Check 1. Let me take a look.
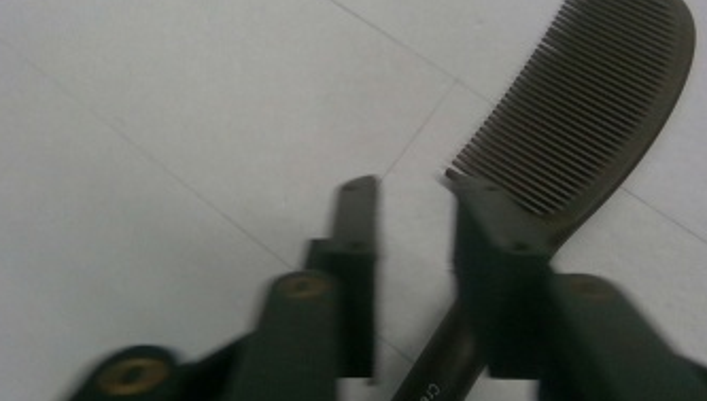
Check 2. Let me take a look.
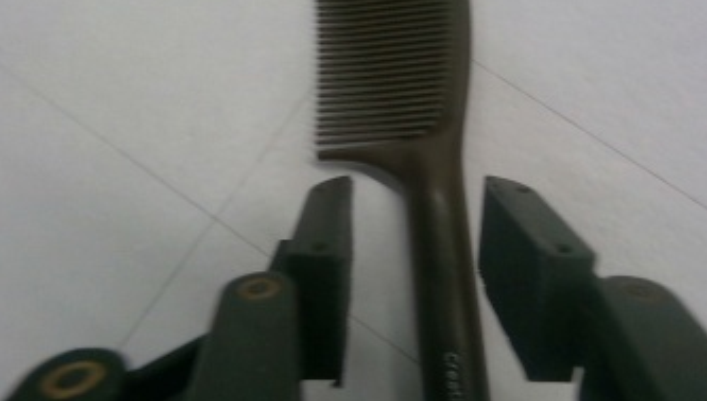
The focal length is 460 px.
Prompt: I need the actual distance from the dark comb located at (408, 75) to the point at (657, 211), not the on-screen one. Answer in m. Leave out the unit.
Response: 0.092

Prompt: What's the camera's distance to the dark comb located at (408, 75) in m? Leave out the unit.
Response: 0.148

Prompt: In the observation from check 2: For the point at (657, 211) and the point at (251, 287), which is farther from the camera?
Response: point at (657, 211)

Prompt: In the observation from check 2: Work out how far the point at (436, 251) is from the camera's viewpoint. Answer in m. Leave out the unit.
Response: 0.133

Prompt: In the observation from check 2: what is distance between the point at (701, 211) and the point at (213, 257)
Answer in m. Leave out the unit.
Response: 0.159

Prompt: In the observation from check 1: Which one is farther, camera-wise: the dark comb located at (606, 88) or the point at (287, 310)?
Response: dark comb located at (606, 88)

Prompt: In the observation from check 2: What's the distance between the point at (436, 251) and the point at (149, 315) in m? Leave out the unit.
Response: 0.092

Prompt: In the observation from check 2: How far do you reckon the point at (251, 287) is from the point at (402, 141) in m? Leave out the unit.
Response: 0.083

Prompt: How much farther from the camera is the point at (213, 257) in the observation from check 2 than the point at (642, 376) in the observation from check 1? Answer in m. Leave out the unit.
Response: 0.098

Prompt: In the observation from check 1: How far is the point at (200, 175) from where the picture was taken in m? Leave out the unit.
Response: 0.178

